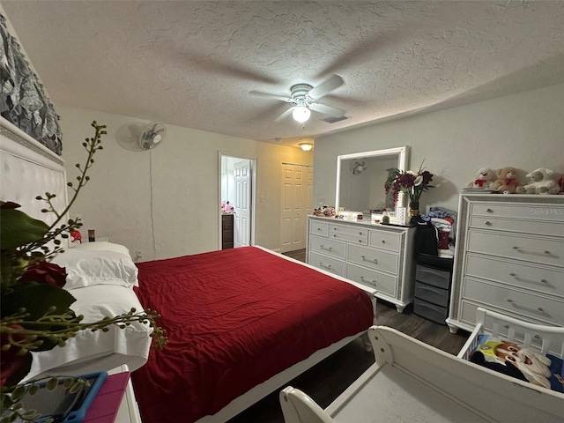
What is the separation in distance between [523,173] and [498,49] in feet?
4.32

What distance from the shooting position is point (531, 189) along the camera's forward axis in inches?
77.2

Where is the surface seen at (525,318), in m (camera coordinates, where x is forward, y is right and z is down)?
(1.88, 1.98, 0.87)

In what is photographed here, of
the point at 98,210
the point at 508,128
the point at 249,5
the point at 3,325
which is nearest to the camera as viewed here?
the point at 3,325

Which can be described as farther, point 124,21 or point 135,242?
point 135,242

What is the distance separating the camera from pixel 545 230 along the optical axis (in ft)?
5.85

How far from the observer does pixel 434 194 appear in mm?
2764

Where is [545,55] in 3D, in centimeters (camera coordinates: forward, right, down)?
(157, 178, -105)

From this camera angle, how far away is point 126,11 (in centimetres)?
127

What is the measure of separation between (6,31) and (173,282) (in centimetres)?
174

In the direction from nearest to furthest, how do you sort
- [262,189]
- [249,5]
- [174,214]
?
[249,5] < [174,214] < [262,189]

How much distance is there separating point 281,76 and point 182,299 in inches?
73.7

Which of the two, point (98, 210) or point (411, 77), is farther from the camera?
point (98, 210)

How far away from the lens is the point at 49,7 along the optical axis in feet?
4.06

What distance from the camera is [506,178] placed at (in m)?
2.14

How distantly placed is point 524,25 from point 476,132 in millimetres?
1359

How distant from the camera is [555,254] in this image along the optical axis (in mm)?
1749

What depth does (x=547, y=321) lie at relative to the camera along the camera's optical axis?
5.87 feet

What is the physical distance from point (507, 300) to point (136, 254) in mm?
4206

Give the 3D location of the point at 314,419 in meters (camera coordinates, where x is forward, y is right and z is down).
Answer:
(0.62, 0.09, 0.56)

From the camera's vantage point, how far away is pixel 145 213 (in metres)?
3.32

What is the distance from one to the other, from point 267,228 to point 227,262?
7.55 feet

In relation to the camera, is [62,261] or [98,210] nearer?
[62,261]
